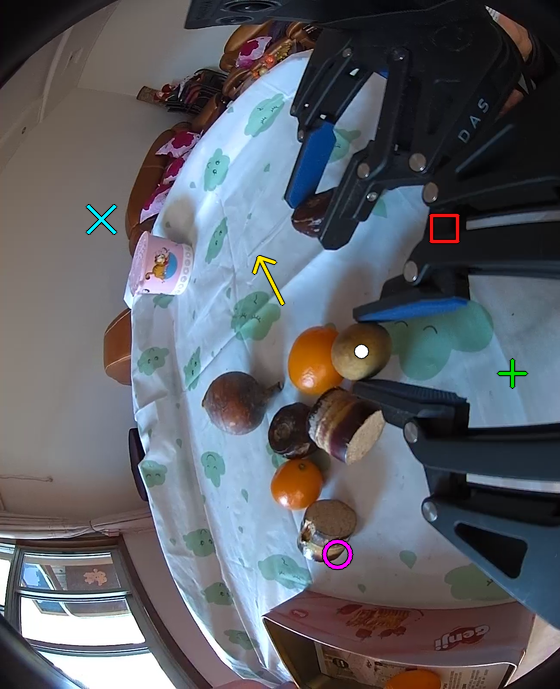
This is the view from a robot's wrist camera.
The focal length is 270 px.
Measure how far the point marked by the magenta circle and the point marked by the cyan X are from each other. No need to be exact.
3074 mm
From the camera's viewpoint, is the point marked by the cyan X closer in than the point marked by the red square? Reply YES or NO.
NO
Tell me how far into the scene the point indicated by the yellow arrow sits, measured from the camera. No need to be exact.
230 mm
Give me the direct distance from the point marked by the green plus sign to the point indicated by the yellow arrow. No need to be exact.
215 mm
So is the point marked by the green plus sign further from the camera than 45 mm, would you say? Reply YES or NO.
YES
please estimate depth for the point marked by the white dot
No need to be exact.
109 mm
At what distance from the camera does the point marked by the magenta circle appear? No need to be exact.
125 mm
